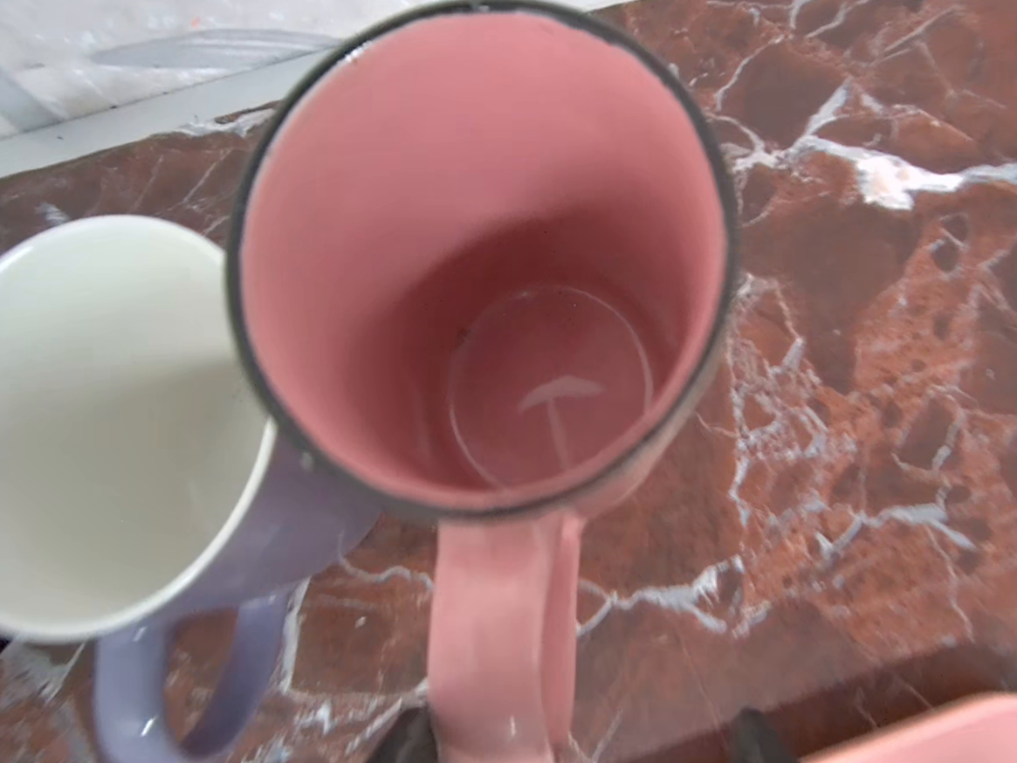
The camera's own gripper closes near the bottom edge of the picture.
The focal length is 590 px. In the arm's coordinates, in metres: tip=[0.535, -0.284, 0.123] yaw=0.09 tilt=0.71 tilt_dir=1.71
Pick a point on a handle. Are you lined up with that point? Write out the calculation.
Handle: pixel (505, 575)
Spot straight below the gripper: (600, 658)
Error right in the picture ≈ -0.013 m
Error up in the picture ≈ 0.025 m
Picture right, in the arm's axes = (cos(yaw), sin(yaw)) = (cos(0.09), sin(0.09)) = (0.996, 0.090)
Picture up, in the arm's axes = (-sin(yaw), cos(yaw)) = (-0.090, 0.996)
Move = error right · picture right + error up · picture up = -0.013 · (0.996, 0.090) + 0.025 · (-0.090, 0.996) = (-0.015, 0.024) m
Target = tip + move = (0.535, -0.284) + (-0.015, 0.024) = (0.520, -0.260) m
Distance to move = √((-0.015)² + 0.024²) = 0.028 m
Lined up (within 0.02 m)? 0.028 ≥ 0.02, so no
